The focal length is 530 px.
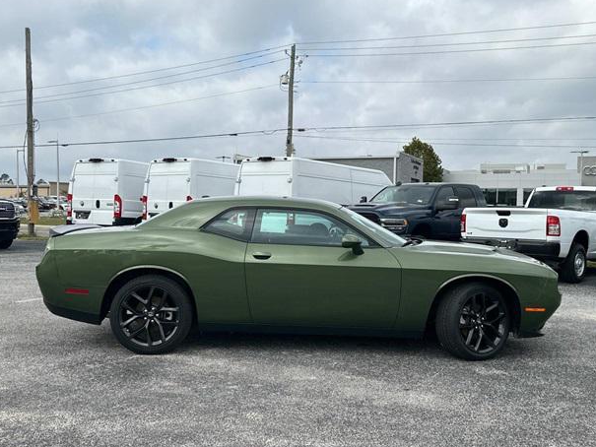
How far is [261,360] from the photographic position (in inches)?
179

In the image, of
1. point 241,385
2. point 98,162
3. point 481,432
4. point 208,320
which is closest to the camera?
point 481,432

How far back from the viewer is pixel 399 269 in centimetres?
457

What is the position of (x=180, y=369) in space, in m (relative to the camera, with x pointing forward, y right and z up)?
(4.31, -0.95, -1.18)

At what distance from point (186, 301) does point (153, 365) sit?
59 cm

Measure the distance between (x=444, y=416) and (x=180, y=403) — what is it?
175 cm

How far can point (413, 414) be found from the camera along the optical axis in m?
3.51

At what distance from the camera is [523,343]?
17.4ft

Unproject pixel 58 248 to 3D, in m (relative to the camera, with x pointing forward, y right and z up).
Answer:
(4.76, -2.14, -0.22)

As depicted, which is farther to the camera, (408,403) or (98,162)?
(98,162)

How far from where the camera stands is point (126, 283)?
4.72m

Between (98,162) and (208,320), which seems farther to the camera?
(98,162)

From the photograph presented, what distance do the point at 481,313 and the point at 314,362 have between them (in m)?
1.50

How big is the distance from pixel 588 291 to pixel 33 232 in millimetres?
17226

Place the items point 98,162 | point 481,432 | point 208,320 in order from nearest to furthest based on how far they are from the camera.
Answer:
1. point 481,432
2. point 208,320
3. point 98,162

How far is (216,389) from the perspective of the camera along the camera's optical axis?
388 centimetres

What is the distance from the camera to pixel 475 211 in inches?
380

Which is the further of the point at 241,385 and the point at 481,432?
the point at 241,385

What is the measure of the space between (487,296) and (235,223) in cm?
229

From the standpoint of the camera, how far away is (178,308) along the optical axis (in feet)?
15.2

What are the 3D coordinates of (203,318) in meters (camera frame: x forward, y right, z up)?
(4.67, -0.83, -0.83)

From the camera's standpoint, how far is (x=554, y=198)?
438 inches

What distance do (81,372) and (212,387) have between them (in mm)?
1125
